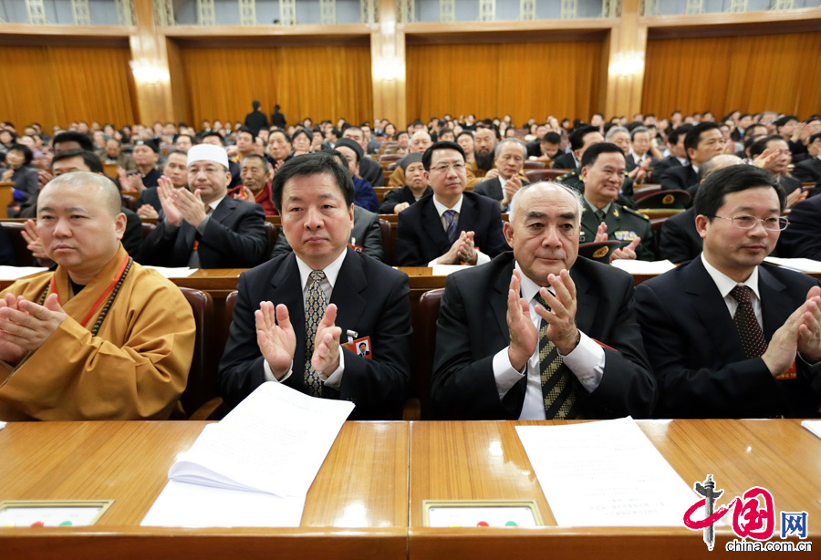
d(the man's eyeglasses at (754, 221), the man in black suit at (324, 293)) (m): 1.0
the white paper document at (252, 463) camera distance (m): 0.9
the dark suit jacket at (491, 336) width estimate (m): 0.4
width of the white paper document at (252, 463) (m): 0.2
